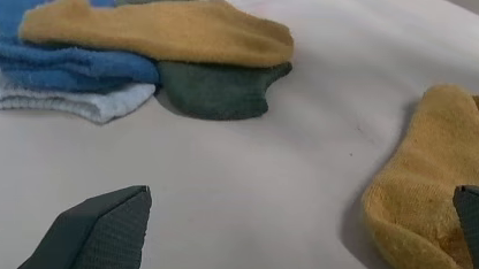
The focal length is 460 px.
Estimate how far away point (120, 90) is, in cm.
25.6
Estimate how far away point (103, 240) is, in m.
0.08
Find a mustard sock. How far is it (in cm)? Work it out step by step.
Location: (208, 32)
Opposite edges: (24, 18), (291, 37)
Span in pixels = sqrt((291 - 24)^2 + (37 - 18)^2) = 268 px
True span: about 16.4 cm
Depth = focal length * true span / span in pixels = 460 * 16.4 / 268 = 28.1 cm
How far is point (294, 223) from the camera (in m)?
0.20
